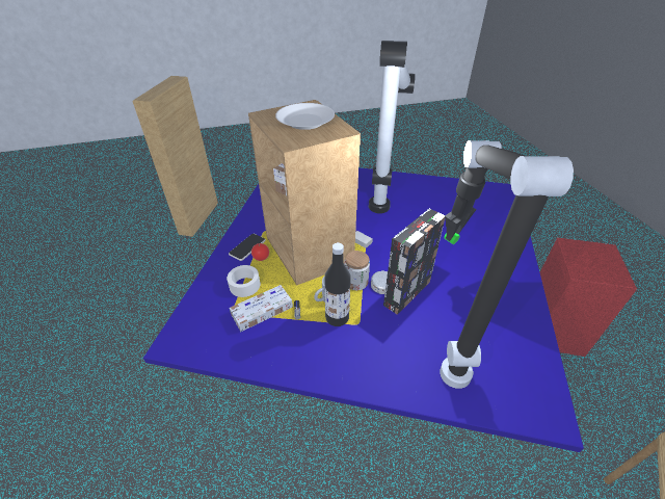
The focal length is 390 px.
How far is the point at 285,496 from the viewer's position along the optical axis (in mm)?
1677

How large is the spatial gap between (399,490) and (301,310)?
3.369 ft

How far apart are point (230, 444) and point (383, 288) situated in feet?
3.807

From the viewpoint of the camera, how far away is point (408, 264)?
1.120 meters

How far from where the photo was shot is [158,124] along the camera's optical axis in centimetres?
238.2

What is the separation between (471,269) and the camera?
1.406 meters

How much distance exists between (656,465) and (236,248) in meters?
2.099

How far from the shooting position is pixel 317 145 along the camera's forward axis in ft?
3.433

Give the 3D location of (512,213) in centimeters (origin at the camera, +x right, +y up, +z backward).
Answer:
(31.9, 6.3, -68.8)

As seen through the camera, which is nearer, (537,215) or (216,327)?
(537,215)

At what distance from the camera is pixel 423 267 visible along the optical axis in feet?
4.044

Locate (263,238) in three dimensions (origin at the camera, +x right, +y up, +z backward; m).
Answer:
(-0.271, 0.043, -1.525)

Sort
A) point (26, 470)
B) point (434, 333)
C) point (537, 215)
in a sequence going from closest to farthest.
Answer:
point (537, 215)
point (434, 333)
point (26, 470)

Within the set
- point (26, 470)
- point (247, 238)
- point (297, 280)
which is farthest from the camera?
point (26, 470)

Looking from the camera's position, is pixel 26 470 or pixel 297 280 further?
pixel 26 470

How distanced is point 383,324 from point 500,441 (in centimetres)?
111.2

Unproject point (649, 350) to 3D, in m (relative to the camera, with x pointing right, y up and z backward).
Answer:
(1.804, -0.576, -2.211)

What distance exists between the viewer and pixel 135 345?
2247 mm

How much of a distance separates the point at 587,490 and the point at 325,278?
1.593 meters

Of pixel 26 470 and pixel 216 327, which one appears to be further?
pixel 26 470

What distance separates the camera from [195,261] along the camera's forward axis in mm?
2769

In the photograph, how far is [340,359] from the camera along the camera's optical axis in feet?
3.719

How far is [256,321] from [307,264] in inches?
9.88
